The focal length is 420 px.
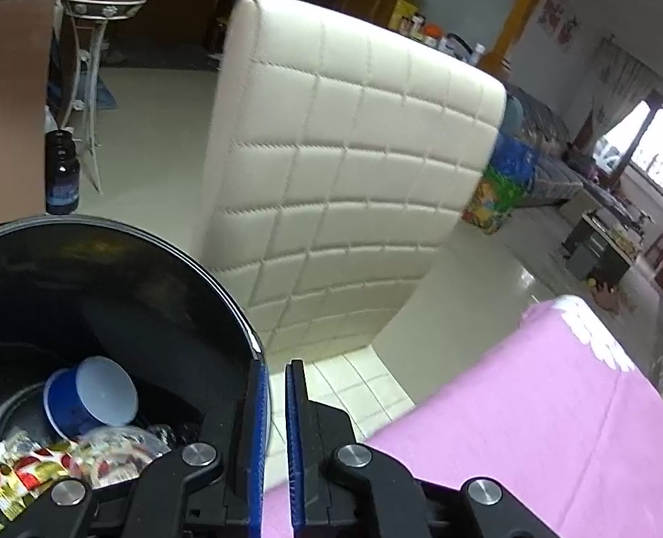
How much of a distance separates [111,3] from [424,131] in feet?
3.927

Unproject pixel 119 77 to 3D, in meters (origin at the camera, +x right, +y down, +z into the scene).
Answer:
(-1.371, -1.303, 2.311)

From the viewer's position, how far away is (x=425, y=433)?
26.5 cm

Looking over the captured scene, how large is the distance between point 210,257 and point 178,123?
2015mm

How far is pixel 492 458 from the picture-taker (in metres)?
0.268

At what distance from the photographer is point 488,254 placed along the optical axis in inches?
91.84

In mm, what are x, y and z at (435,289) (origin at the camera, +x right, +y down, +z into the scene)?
(465, 91, 1822)

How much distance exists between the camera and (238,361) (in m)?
0.255

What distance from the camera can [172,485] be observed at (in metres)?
0.064

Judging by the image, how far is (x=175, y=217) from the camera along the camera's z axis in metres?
1.497

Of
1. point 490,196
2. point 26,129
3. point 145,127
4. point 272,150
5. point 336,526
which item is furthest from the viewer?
point 490,196

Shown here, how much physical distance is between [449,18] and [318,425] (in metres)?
2.828

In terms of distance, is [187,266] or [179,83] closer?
[187,266]

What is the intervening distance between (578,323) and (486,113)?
11.71 inches

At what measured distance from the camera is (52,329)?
27.3 centimetres

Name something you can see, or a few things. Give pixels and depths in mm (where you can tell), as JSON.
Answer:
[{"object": "bin", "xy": [72, 262], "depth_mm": 239}, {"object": "lid", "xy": [119, 443]}]

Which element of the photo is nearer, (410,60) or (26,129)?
(410,60)

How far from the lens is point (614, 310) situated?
8.699ft
